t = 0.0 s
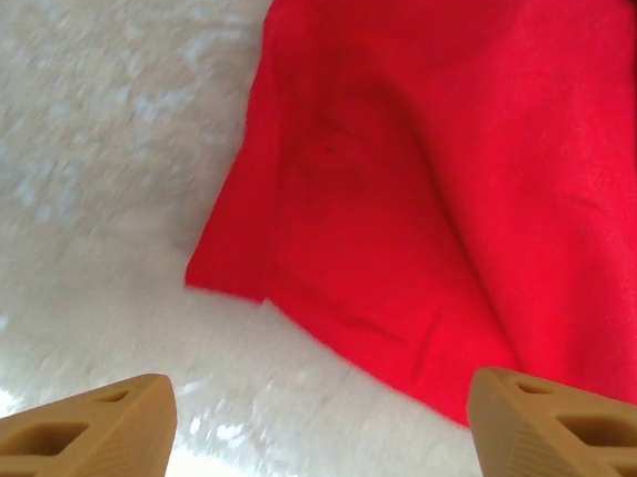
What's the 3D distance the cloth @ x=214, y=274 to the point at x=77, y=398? A string stretched from the cloth @ x=214, y=274 to the point at x=77, y=398 would measure 5 centimetres.
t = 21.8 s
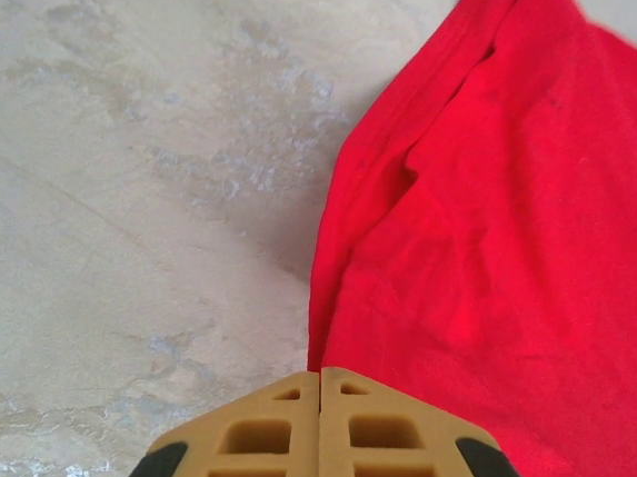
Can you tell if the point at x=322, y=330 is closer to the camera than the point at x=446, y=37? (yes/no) yes
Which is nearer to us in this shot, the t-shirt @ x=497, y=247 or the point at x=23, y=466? Out of the t-shirt @ x=497, y=247 and the point at x=23, y=466, closest to the camera is the point at x=23, y=466.
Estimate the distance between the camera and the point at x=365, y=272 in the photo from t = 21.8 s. The range from the camera to the point at x=365, y=272 in the photo from t = 21.8 s is 25 centimetres.
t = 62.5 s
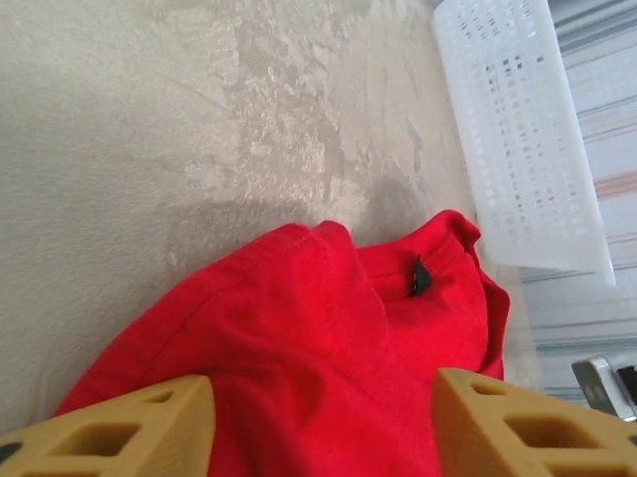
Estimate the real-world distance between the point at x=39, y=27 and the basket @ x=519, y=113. The distance separating the point at x=39, y=27 and the basket @ x=519, y=113 is roughly 39 centimetres.
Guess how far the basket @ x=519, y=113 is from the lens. In camera coordinates, the basket @ x=519, y=113 has a depth of 40 centimetres.
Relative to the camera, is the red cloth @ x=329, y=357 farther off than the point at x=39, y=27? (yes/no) yes
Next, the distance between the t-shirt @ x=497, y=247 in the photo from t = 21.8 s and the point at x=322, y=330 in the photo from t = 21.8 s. The real-world distance between the t-shirt @ x=497, y=247 in the photo from t = 21.8 s and the point at x=322, y=330 in the photo from t = 21.8 s is approximately 13 centimetres.
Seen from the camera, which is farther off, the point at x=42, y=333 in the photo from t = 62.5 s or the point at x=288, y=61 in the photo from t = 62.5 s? Of the point at x=42, y=333 in the photo from t = 62.5 s and the point at x=288, y=61 in the photo from t = 62.5 s, the one sitting further away is the point at x=288, y=61 in the photo from t = 62.5 s.
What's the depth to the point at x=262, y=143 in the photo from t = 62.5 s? Seen from the camera, the point at x=262, y=143 in the photo from t = 62.5 s lies at a depth of 16 centimetres.
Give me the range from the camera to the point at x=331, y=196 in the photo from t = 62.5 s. The point at x=331, y=196 in the photo from t = 62.5 s appears at a camera distance of 20 centimetres.
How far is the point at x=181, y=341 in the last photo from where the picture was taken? The range from the camera to the point at x=181, y=341 in the last photo is 10 centimetres.
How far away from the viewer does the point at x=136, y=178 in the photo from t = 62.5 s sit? Relative to the camera, the point at x=136, y=178 in the photo from t = 62.5 s sits at a depth of 11 centimetres.
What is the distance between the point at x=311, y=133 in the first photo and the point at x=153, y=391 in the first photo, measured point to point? A straight line from the point at x=311, y=133 in the first photo to the point at x=153, y=391 in the first photo would be 8 centimetres long.
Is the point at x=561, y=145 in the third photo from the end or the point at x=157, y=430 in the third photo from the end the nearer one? Between the point at x=561, y=145 in the third photo from the end and the point at x=157, y=430 in the third photo from the end, the one closer to the camera is the point at x=157, y=430 in the third photo from the end.
